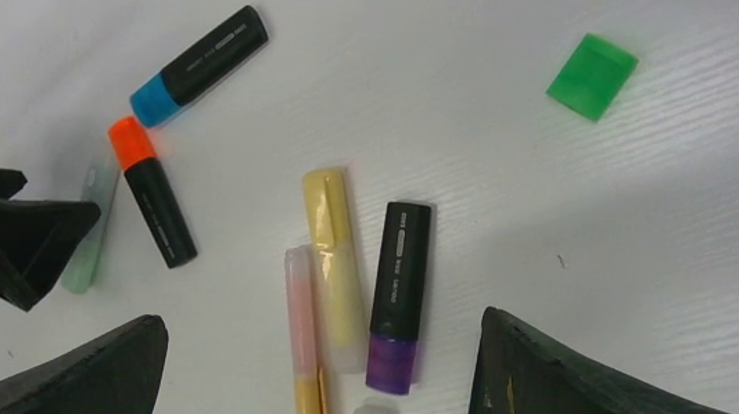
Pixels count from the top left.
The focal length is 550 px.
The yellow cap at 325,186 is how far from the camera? 30.1 centimetres.
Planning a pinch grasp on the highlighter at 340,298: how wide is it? 2.3 centimetres.
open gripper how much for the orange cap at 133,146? 2.4 centimetres.
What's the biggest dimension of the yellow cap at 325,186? 4.2 centimetres.
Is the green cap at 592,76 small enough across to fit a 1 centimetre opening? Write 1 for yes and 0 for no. 0
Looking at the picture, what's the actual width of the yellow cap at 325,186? 2.3 centimetres.
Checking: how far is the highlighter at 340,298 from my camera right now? 30.9 centimetres.
